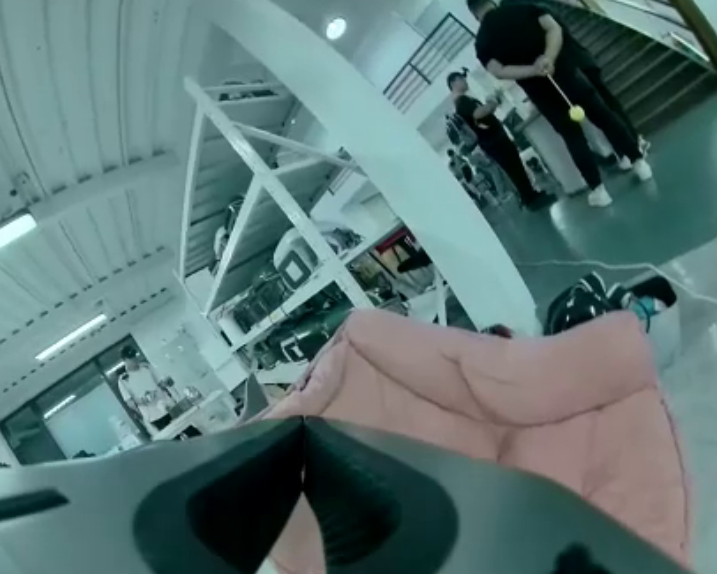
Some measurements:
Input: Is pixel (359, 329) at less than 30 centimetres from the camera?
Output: no
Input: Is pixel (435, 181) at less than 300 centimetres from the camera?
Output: yes
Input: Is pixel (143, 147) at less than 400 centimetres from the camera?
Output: yes
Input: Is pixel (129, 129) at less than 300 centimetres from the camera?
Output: yes
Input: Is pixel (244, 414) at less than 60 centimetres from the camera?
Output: no
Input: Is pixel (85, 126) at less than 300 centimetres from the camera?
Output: yes
